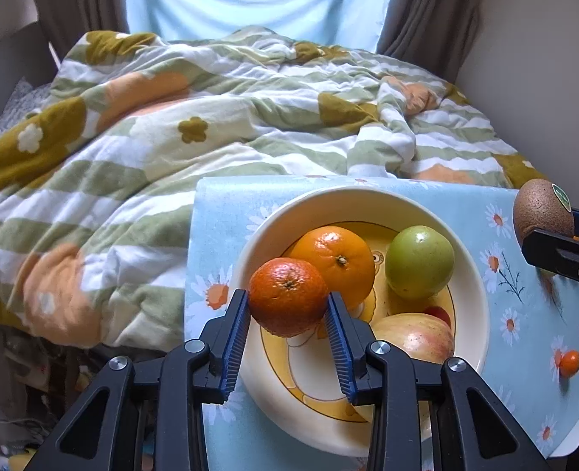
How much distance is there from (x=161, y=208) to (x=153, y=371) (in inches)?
15.43

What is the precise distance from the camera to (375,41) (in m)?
1.112

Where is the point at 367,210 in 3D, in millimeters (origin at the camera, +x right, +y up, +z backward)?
(66, 22, -215)

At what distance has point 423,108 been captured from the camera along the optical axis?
71.8cm

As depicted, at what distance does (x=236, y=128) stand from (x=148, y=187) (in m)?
0.226

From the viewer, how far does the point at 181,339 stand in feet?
1.081

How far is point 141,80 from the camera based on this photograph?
484 millimetres

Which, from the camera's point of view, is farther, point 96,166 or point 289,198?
point 96,166

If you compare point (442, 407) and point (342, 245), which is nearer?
point (442, 407)

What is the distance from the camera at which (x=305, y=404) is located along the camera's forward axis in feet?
0.474

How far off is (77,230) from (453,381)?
0.574m

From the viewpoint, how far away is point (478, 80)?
2.828ft

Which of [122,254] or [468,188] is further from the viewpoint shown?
[122,254]

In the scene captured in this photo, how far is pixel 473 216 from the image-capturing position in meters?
0.259

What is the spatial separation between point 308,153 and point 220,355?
496 mm

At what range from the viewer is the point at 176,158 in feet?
1.609

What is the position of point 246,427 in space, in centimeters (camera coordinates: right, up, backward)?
(-2.9, -12.9, -13.9)

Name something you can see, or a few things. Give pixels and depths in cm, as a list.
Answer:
- mandarin (287, 296): 10.0 cm
